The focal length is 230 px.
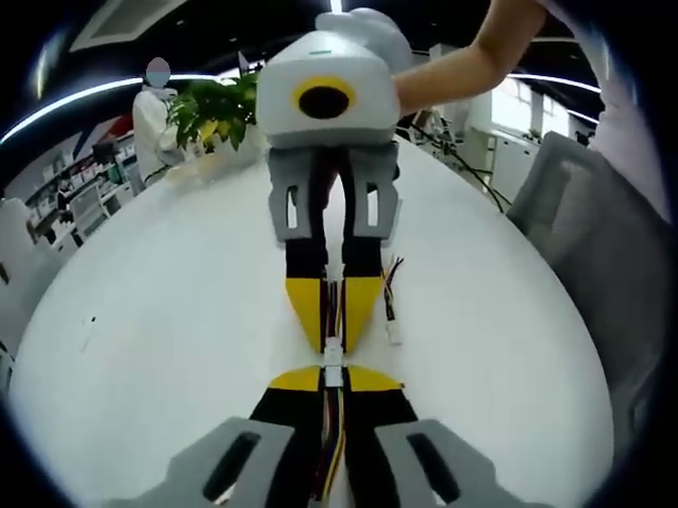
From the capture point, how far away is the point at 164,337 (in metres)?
0.15

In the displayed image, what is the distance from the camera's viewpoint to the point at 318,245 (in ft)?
0.43

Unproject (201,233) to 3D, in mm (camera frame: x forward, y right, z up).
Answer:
(285, -202, 43)

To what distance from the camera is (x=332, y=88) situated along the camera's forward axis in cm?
7.8

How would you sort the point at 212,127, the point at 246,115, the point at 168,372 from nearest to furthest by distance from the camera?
the point at 168,372, the point at 212,127, the point at 246,115

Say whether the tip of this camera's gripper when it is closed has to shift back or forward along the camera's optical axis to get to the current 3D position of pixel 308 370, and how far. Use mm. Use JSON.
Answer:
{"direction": "back", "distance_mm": 22}

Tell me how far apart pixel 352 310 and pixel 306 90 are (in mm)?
119

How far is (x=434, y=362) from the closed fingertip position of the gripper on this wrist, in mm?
69

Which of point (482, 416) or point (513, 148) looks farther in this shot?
point (513, 148)

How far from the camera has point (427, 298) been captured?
16.9 cm

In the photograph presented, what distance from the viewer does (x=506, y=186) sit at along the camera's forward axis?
2.04 m

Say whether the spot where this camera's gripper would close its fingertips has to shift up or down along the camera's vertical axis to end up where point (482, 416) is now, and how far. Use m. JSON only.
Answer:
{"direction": "down", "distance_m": 0.044}

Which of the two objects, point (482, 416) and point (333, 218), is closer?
point (482, 416)

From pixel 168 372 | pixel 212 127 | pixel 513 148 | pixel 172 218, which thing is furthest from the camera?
pixel 513 148

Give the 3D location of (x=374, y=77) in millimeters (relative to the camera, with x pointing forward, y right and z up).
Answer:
(77, 17, 87)

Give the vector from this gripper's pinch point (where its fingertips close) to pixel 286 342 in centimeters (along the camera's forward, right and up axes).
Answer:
(2.4, -3.4, -0.6)

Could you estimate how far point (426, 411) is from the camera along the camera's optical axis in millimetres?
102

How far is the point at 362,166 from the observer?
12.8 cm

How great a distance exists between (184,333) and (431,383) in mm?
195

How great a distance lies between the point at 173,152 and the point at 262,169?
3.055ft

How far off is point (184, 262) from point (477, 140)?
3.97m

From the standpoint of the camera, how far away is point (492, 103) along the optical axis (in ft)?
9.07

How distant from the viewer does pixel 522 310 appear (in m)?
0.14

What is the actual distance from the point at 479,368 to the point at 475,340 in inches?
0.93

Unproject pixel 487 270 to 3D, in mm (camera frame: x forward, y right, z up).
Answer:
(188, 151, -8)

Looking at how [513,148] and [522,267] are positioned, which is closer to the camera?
[522,267]

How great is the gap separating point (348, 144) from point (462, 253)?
0.540 ft
